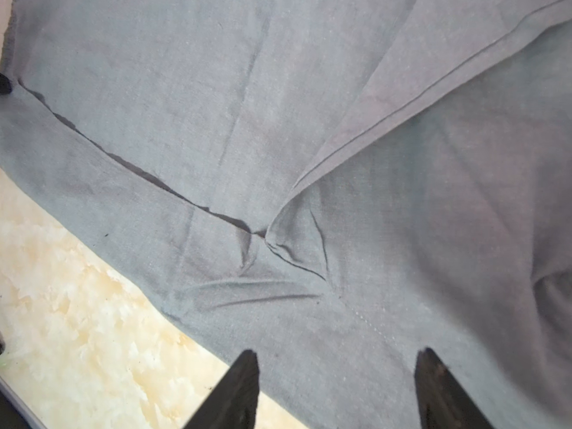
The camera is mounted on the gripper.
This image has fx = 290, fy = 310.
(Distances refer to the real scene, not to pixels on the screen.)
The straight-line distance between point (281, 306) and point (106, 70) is 25.0 cm.
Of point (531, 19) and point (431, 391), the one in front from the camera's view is point (431, 391).
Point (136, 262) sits 26.6 cm from the camera.
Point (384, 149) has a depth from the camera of 15.6 cm.
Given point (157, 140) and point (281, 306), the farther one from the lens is point (157, 140).
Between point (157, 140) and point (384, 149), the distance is 18.4 cm.
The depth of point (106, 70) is 28.4 cm.
